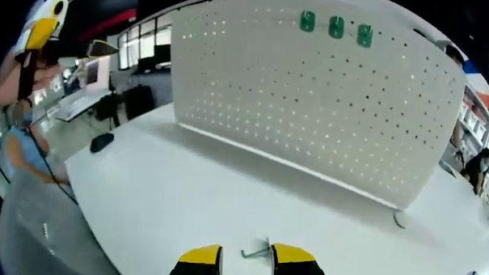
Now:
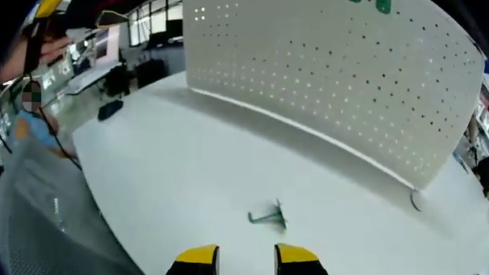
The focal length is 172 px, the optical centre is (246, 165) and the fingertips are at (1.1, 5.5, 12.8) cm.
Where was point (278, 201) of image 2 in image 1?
[267, 238]
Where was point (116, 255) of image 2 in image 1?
out of view
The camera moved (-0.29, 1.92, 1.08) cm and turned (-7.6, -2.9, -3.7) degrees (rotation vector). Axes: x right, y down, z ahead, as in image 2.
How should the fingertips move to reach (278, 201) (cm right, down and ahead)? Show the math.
Match in image 1: (267, 238)
Lens distortion: too large to triangulate
Depth by eye ~ 21.6 cm
Right of the camera ~ 4.1 cm
Down from the camera ~ 4.7 cm
From the fingertips = (right, down, depth) - fingertips = (4.1, 4.7, 21.6) - (1.1, 5.5, 12.8) = (3.0, -0.8, 8.8) cm
If I closed now, would that point be between the fingertips? no
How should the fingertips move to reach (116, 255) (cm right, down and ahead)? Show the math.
Match in image 1: out of view, so can't triangulate
Depth by eye ~ 15.2 cm
Right of the camera ~ -16.9 cm
Down from the camera ~ 11.6 cm
From the fingertips = (right, down, depth) - fingertips = (-16.9, 11.6, 15.2) - (1.1, 5.5, 12.8) = (-18.0, 6.1, 2.4) cm
If I closed now, would that point be between the fingertips? no
